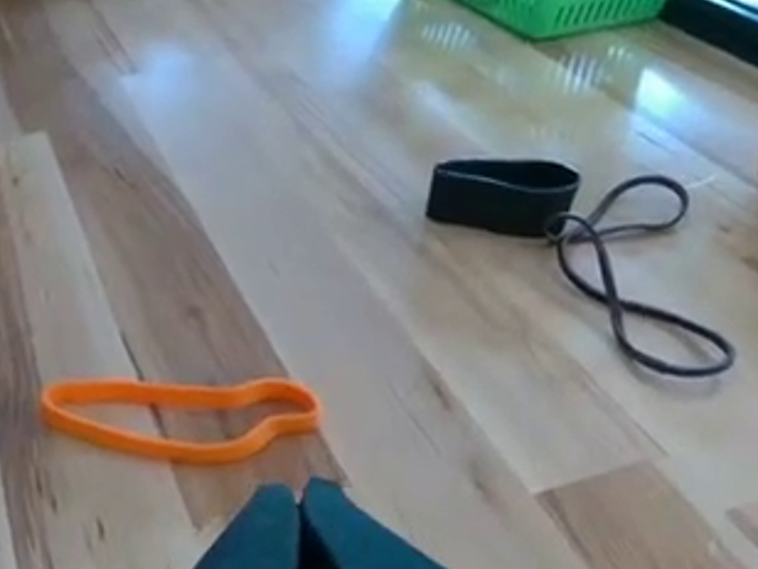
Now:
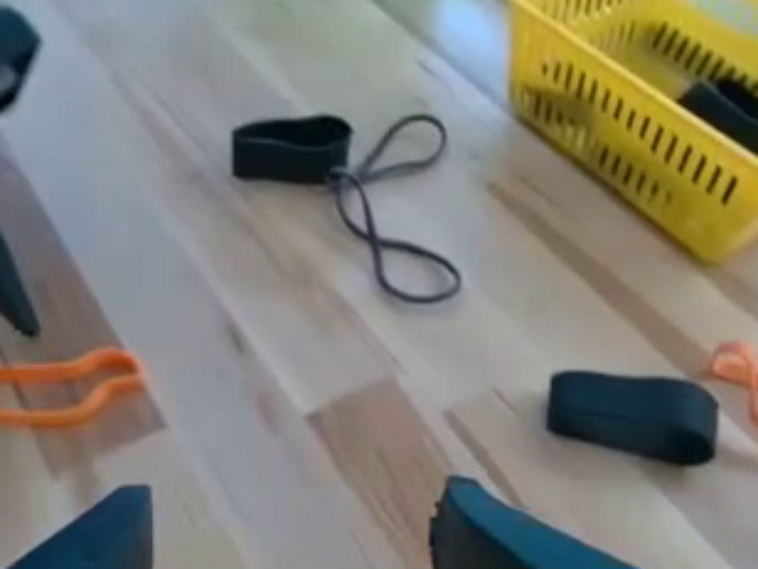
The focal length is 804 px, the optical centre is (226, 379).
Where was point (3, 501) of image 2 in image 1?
[126, 549]
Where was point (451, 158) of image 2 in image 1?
[692, 226]
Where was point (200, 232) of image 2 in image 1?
[389, 271]
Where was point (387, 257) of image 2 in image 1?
[630, 321]
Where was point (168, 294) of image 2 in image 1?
[350, 331]
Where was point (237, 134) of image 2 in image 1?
[440, 169]
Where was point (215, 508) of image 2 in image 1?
out of view
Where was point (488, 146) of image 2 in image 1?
[736, 218]
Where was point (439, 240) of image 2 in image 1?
[692, 310]
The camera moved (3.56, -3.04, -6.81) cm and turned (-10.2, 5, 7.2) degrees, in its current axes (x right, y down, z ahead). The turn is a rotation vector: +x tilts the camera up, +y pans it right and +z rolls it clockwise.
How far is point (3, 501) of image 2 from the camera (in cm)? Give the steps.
Match in image 1: (126, 549)
Lens distortion: small
With the camera's turn undone = (126, 549) rotated by (10.2, -5, -7.2) degrees = (70, 420)
Parallax in y = 420 - 501 = -81 px
Pixels from centre = 420 - 379 = 41 px
Depth = (focal length * move down - pixels from centre * move ahead) / parallax = (804 * (-3.04) - 41 * (-6.81)) / (-81) = (-2444.16 - (-279.21)) / (-81) = -2164.95 / (-81) = 26.7 cm
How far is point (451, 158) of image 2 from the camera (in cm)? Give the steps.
Match in image 1: (692, 226)
Lens distortion: small
With the camera's turn undone = (692, 226) rotated by (10.2, -5, -7.2) degrees = (594, 27)
Parallax in x = 594 - 451 = 143 px
Pixels from centre = 594 - 226 = 368 px
Depth = (focal length * move right - pixels from centre * move ahead) / parallax = (804 * 3.56 - 368 * (-6.81)) / 143 = (2862.24 - (-2506.08)) / 143 = 5368.32 / 143 = 37.5 cm
